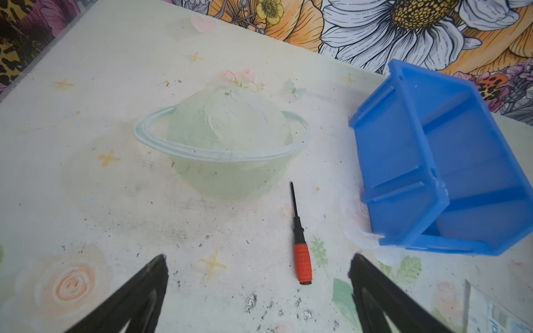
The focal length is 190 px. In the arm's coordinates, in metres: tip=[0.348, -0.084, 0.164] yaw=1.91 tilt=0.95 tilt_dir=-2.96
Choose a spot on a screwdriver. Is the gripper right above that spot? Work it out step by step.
Screwdriver: at (302, 259)
Going straight down, the gripper lands at: (233, 266)
Error right in the image ≈ 0.084 m
Error up in the image ≈ 0.005 m
Image right, in the arm's axes = (cos(yaw), sin(yaw)) = (cos(1.91), sin(1.91)) = (-0.333, 0.943)
Image up, in the arm's axes = (-sin(yaw), cos(yaw)) = (-0.943, -0.333)
Move = error right · image right + error up · image up = 0.084 · (-0.333, 0.943) + 0.005 · (-0.943, -0.333) = (-0.033, 0.078) m
Target = tip + move = (0.348, -0.084) + (-0.033, 0.078) = (0.315, -0.006) m
Distance to move = √((-0.033)² + 0.078²) = 0.085 m
Lined up (within 0.02 m)? 0.085 ≥ 0.02, so no
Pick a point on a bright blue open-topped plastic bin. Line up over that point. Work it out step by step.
Bright blue open-topped plastic bin: at (447, 197)
Going straight down, the gripper lands at: (233, 266)
Error right in the image ≈ 0.208 m
Error up in the image ≈ 0.058 m
Image right, in the arm's axes = (cos(yaw), sin(yaw)) = (cos(1.91), sin(1.91)) = (-0.333, 0.943)
Image up, in the arm's axes = (-sin(yaw), cos(yaw)) = (-0.943, -0.333)
Move = error right · image right + error up · image up = 0.208 · (-0.333, 0.943) + 0.058 · (-0.943, -0.333) = (-0.124, 0.177) m
Target = tip + move = (0.348, -0.084) + (-0.124, 0.177) = (0.224, 0.093) m
Distance to move = √((-0.124)² + 0.177²) = 0.216 m
Already lined up (within 0.02 m)? 0.216 ≥ 0.02, so no
